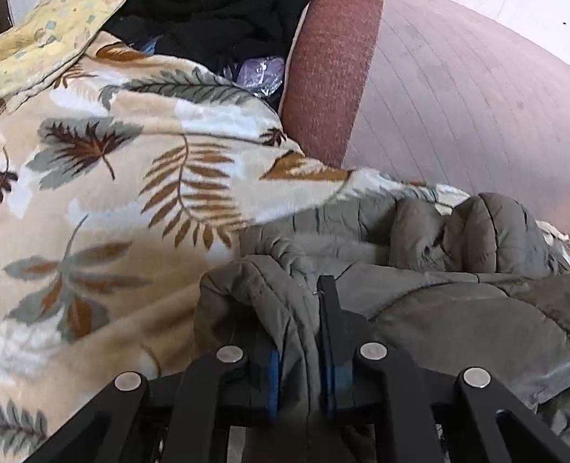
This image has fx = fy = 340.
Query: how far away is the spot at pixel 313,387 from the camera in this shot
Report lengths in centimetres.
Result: 9 cm
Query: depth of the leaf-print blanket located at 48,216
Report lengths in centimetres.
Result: 32 cm
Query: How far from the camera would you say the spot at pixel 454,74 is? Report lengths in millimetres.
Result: 367 mm
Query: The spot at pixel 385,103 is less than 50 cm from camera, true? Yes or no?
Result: yes
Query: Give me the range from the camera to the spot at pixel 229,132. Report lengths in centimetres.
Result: 41 cm
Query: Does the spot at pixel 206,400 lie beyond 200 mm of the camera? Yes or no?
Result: no
